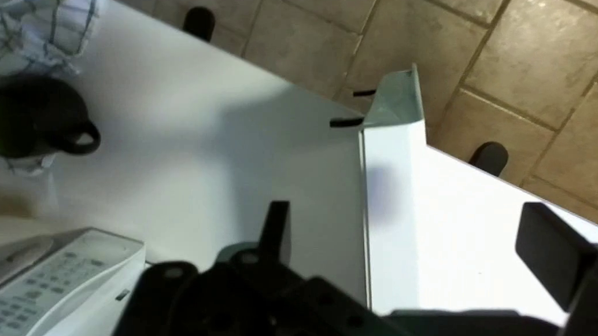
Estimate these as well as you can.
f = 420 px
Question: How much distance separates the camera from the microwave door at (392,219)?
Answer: 24.6 centimetres

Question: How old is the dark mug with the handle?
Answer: Can't tell from the photo.

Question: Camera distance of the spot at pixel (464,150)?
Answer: 124.2 centimetres

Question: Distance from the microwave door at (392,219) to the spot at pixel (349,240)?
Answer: 33.9 centimetres

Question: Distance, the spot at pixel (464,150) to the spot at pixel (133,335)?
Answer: 127.1 centimetres

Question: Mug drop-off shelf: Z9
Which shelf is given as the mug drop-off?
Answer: The mug drop-off shelf is Z9.

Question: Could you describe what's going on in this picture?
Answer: The camera looks down on a white surface, with a white upright panel that has dark hooks sticking out of one side. A dark mug and some checked cloth are at the left, and a pale device with buttons is in the lower left corner. Black gripper parts show along the bottom and right, and a tiled floor lies beyond.

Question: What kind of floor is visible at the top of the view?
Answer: It's a floor of brownish-beige tiles.

